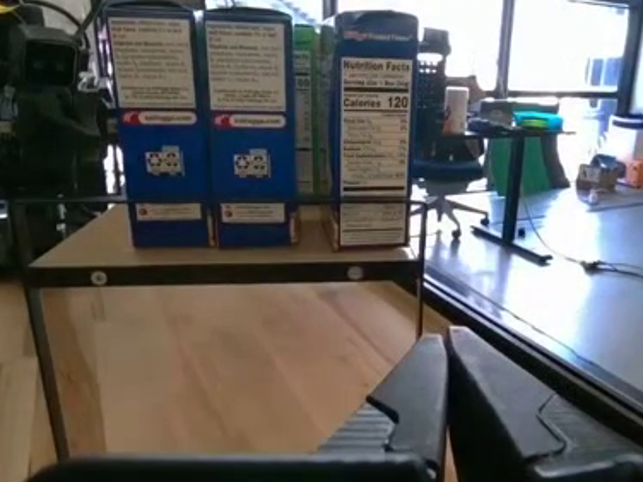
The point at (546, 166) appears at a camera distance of 389 cm.
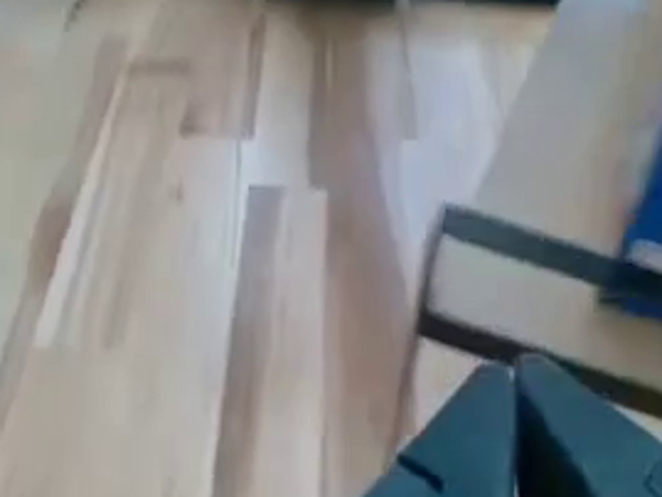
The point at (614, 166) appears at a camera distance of 27 cm.
